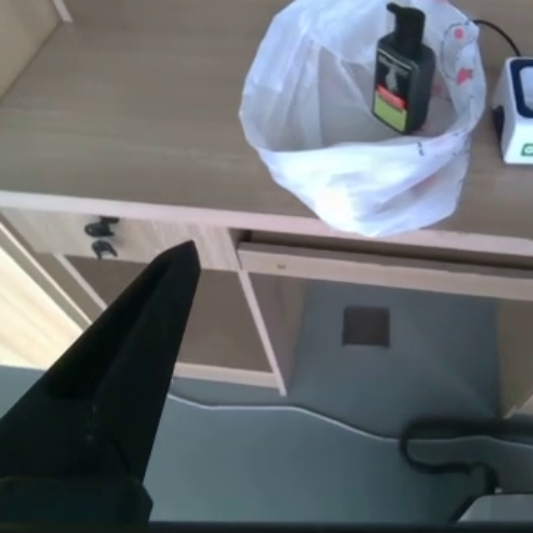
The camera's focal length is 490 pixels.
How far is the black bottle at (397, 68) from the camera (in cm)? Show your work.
Actual size: about 6.6 cm
Edges: (375, 67), (434, 71)
Size in the image = sqrt((434 - 375)^2 + (71 - 67)^2) = 59 px
Depth = focal length * actual size / size in the image = 490 * 6.6 / 59 = 54.8 cm
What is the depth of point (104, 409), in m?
0.082
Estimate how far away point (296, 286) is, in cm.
110.5
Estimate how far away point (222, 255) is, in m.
0.616
